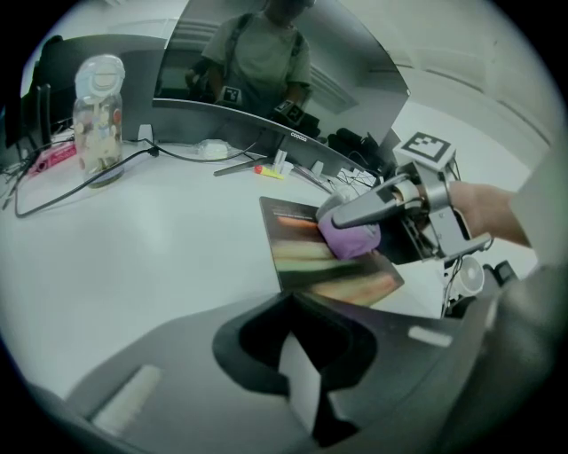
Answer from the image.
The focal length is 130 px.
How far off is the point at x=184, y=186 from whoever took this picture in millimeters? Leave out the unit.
170
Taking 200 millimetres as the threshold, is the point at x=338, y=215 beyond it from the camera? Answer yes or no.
no
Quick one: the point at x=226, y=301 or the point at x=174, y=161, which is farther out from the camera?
point at x=174, y=161
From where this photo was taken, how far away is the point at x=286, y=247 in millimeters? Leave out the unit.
156
